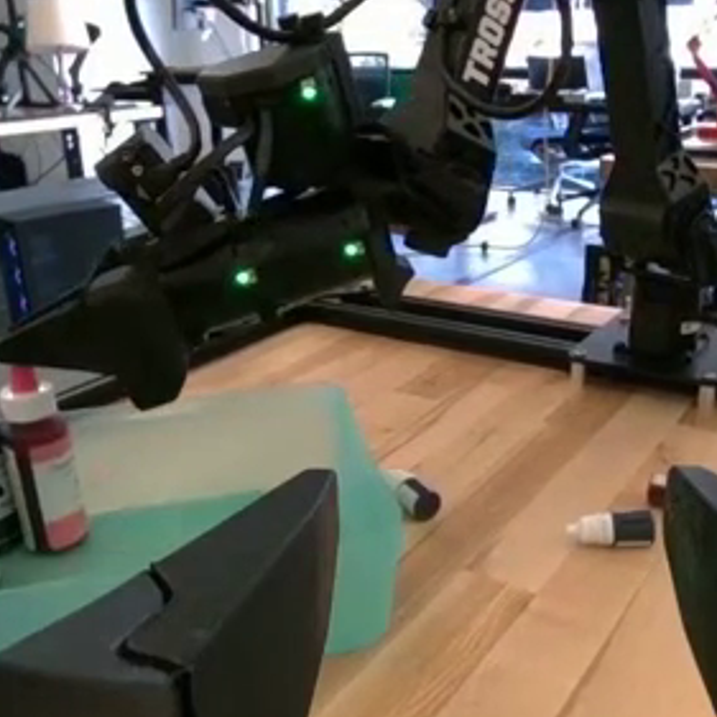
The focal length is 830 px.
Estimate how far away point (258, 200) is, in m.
0.434
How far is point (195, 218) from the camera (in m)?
0.426
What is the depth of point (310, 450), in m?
0.531
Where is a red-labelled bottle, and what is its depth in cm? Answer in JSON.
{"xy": [44, 473], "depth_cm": 44.8}
